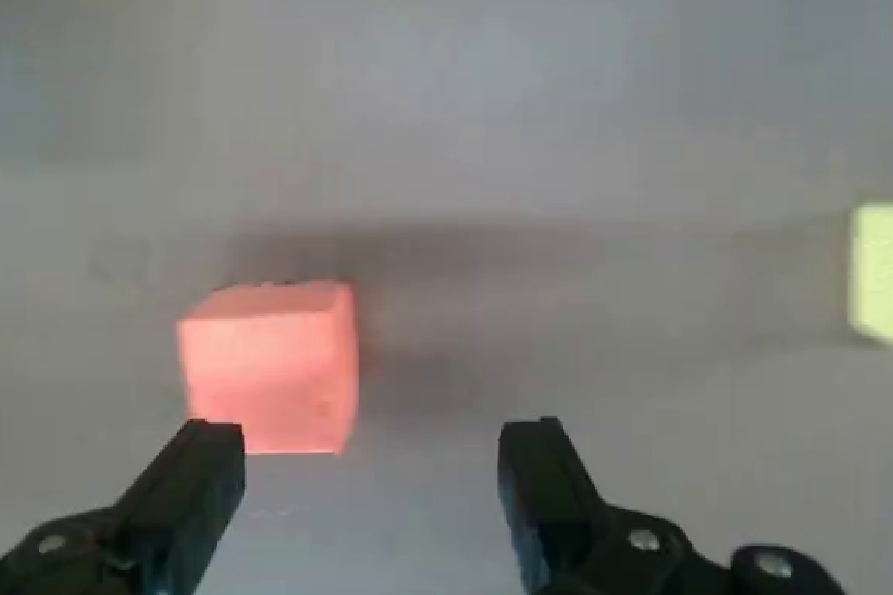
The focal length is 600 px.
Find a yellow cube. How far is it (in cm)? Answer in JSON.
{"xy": [879, 273], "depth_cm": 27.5}
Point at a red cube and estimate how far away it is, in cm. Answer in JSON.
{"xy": [275, 364], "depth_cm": 23.5}
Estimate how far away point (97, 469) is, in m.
0.315
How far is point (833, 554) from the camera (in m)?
0.309
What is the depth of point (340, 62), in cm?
27.8
